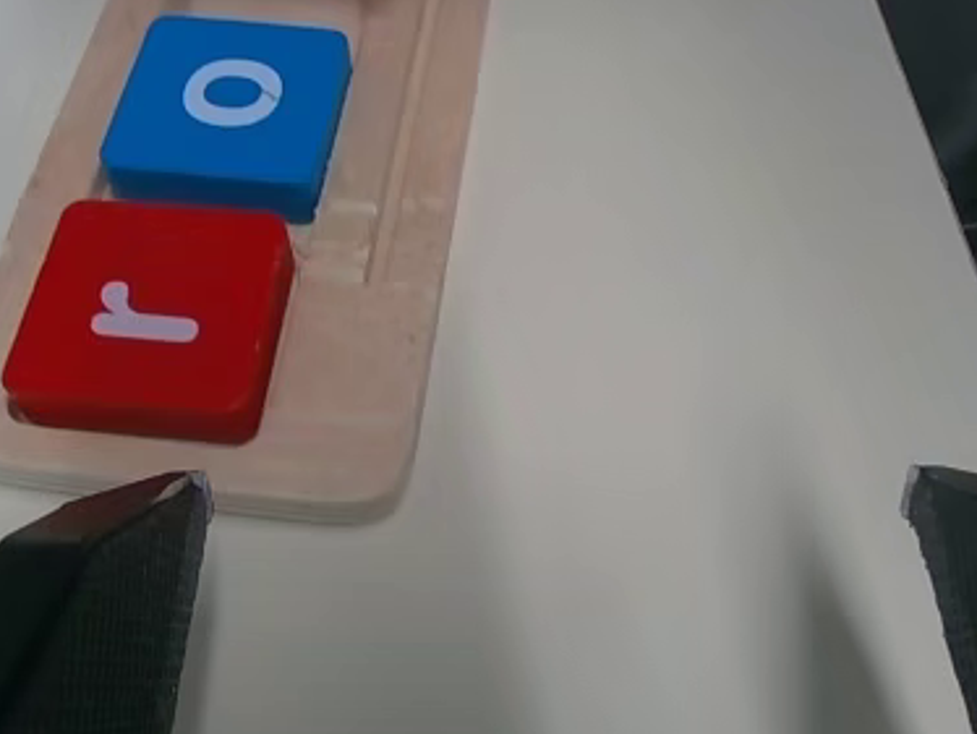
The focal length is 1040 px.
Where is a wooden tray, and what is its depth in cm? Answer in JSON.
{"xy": [330, 458], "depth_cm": 12.7}
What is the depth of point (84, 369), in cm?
12.2
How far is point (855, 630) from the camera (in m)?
0.126
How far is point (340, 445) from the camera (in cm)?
12.8
